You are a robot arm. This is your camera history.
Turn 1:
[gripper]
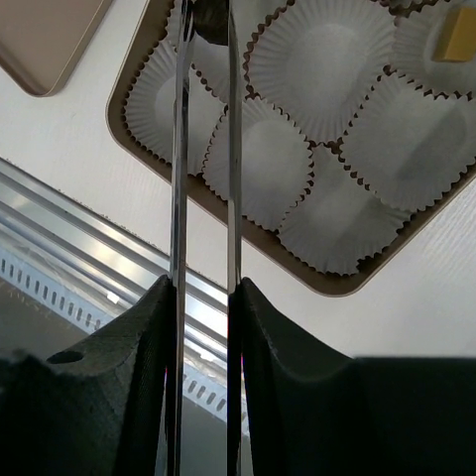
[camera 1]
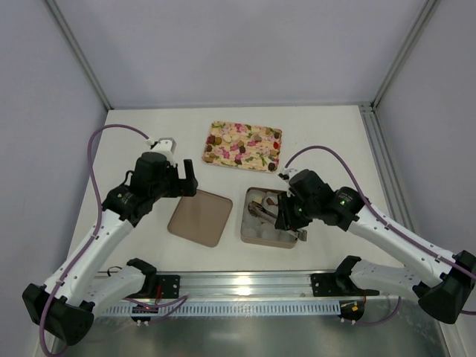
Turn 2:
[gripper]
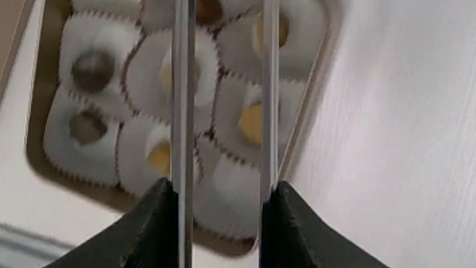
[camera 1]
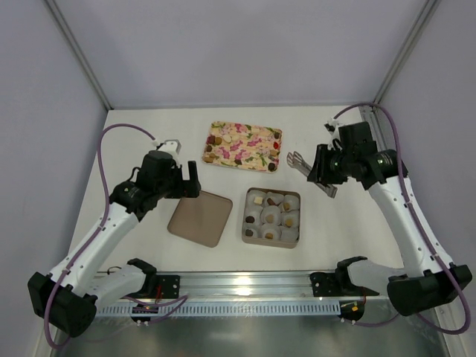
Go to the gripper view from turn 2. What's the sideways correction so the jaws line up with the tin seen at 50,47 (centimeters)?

left: 12.7 centimeters

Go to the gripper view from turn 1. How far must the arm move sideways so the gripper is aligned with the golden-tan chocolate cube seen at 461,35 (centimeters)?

right: 12.3 centimeters

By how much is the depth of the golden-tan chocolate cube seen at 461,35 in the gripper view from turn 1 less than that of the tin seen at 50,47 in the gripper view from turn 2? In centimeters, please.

18.4 centimeters

